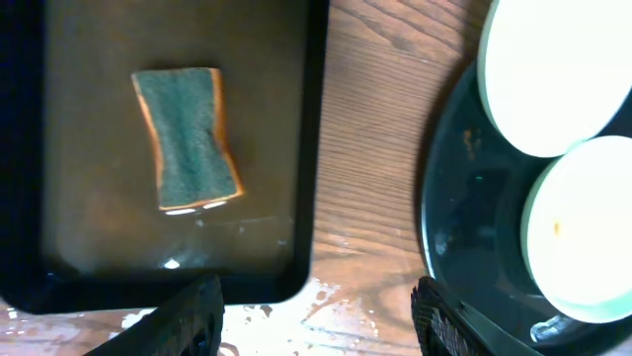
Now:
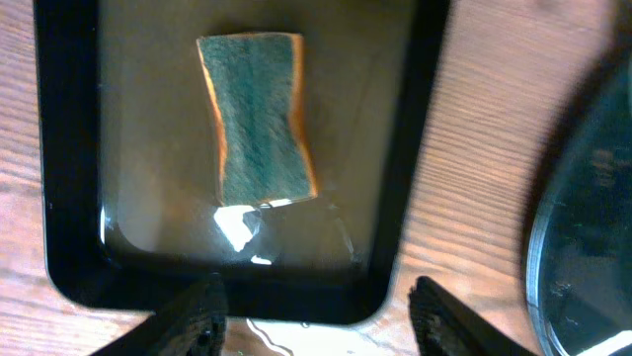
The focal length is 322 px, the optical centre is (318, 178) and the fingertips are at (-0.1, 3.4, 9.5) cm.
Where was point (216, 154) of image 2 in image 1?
[153, 165]
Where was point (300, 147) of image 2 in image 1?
[224, 154]
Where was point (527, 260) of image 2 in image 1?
[421, 236]
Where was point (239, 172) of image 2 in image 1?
[174, 178]
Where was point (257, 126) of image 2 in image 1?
[187, 140]
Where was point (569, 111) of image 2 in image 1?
[430, 118]
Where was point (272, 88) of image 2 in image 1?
[197, 109]
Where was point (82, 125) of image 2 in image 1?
[25, 147]
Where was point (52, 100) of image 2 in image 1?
out of view
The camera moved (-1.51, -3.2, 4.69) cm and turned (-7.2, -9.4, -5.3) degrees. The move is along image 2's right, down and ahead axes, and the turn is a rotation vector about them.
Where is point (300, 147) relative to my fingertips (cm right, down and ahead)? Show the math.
Same point in image 1: (224, 154)
Lens distortion: small
Without the rotation = (224, 154) rotated by (7.2, 9.4, 5.3) degrees = (282, 108)
Disparity in y = 108 - 147 = -39 px
Pixels from centre = 108 - 178 = -70 px
Depth = (focal length · move down - pixels from centre · move ahead) / disparity = (322 · (-3.2) - (-70) · 4.69) / (-39) = (-1030.4 - (-328.3)) / (-39) = -702.1 / (-39) = 18.0 cm
Right of the camera = (x - centre x) · depth / focal length = (300 - 318) · 18.0 / 322 = -1.0 cm
Down from the camera = (y - centre y) · depth / focal length = (147 - 178) · 18.0 / 322 = -1.7 cm
From the fingertips = (right, down, depth) - fingertips = (-1.0, -1.7, 18.0) - (-0.1, 3.4, 9.5) = (-0.9, -5.1, 8.5) cm
If I closed now, would that point be between the fingertips? no
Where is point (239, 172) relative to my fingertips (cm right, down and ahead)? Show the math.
Same point in image 1: (174, 178)
Lens distortion: small
Without the rotation = (174, 178) rotated by (7.2, 9.4, 5.3) degrees = (235, 128)
Disparity in y = 128 - 172 = -44 px
Pixels from centre = 128 - 178 = -50 px
Depth = (focal length · move down - pixels from centre · move ahead) / disparity = (322 · (-3.2) - (-50) · 4.69) / (-44) = (-1030.4 - (-234.5)) / (-44) = -795.9 / (-44) = 18.1 cm
Right of the camera = (x - centre x) · depth / focal length = (239 - 318) · 18.1 / 322 = -4.4 cm
Down from the camera = (y - centre y) · depth / focal length = (172 - 178) · 18.1 / 322 = -0.3 cm
From the fingertips = (right, down, depth) - fingertips = (-4.4, -0.3, 18.1) - (-0.1, 3.4, 9.5) = (-4.3, -3.7, 8.6) cm
If I closed now, would that point be between the fingertips? no
